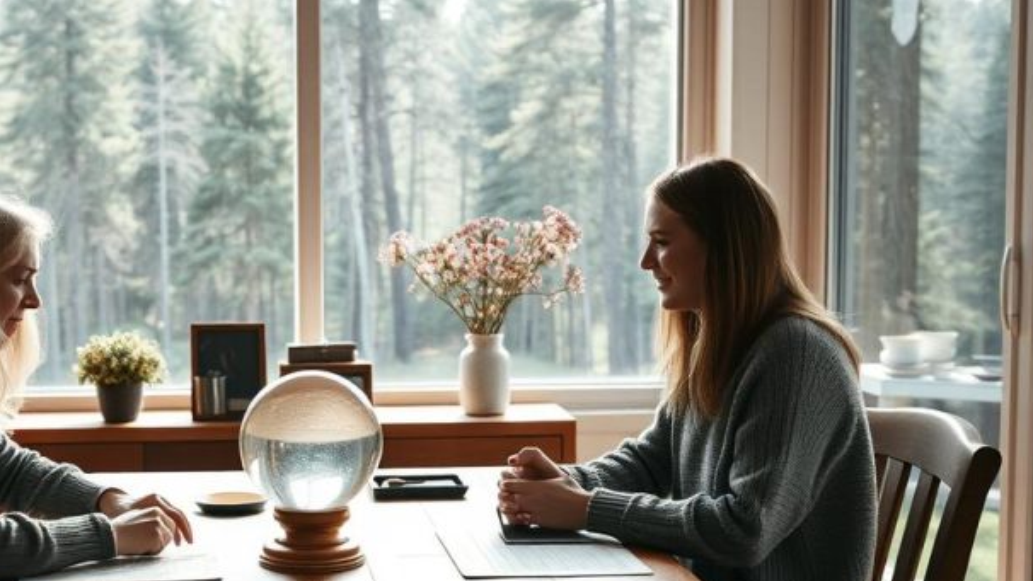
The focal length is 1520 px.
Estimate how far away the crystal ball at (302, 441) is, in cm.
204.9
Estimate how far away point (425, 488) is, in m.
2.64
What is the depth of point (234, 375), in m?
4.12
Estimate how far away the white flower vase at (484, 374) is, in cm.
414.5
